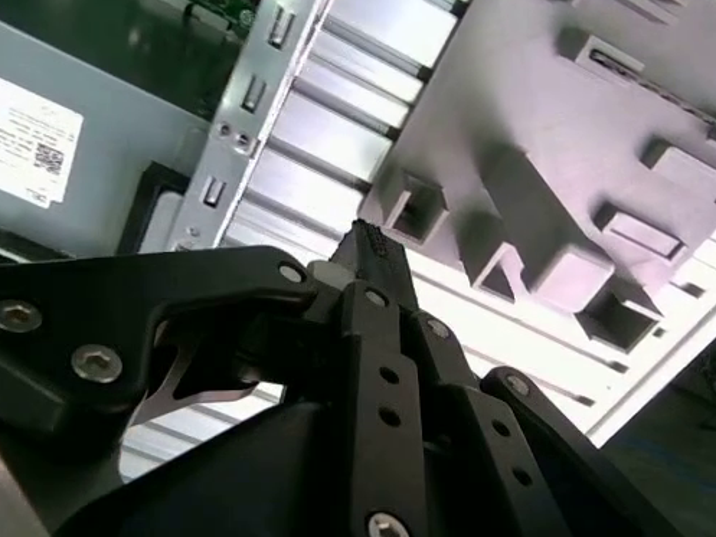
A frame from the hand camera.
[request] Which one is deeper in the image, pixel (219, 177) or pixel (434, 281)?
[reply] pixel (434, 281)
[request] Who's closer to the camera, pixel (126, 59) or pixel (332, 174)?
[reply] pixel (126, 59)
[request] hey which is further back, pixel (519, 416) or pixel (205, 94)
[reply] pixel (205, 94)
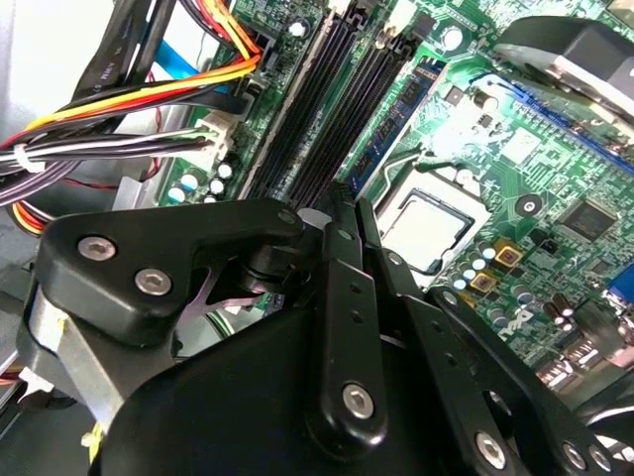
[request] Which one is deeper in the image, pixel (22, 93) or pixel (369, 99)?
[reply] pixel (22, 93)
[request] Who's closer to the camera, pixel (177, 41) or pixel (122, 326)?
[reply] pixel (122, 326)
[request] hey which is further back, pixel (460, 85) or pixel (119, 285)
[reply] pixel (460, 85)
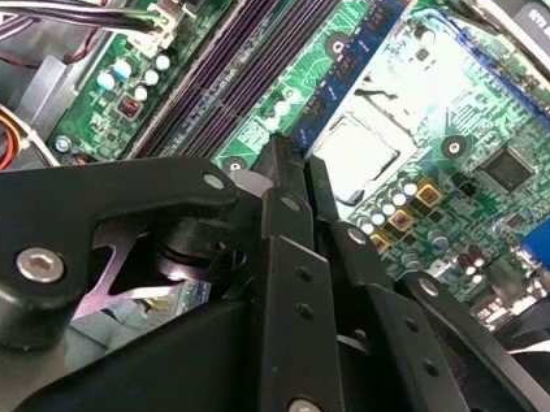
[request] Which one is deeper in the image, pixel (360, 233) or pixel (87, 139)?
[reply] pixel (87, 139)
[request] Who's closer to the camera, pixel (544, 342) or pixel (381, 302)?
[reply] pixel (381, 302)
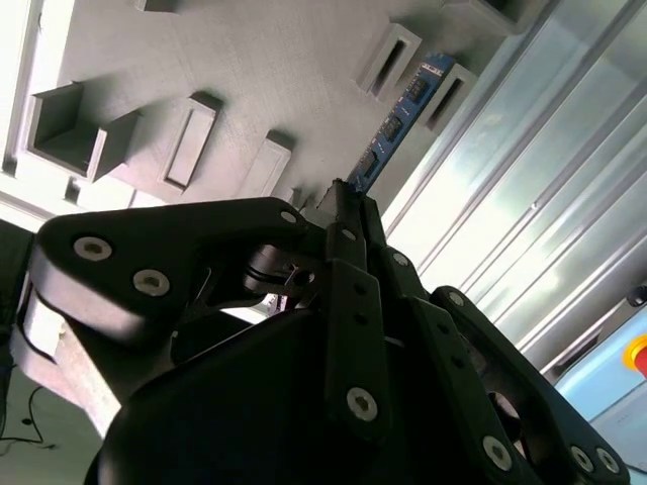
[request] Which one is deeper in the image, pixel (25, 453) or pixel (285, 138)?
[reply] pixel (25, 453)
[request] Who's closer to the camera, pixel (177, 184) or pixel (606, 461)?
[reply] pixel (606, 461)
